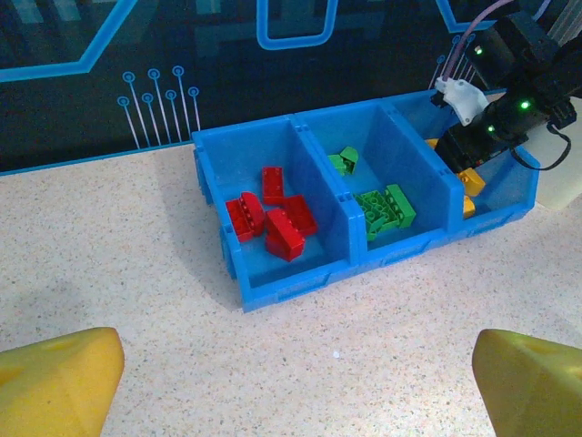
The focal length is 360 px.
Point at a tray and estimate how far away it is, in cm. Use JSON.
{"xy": [301, 278], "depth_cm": 42.9}
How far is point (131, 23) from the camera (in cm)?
47.9
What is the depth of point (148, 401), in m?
0.39
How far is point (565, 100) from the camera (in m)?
0.37
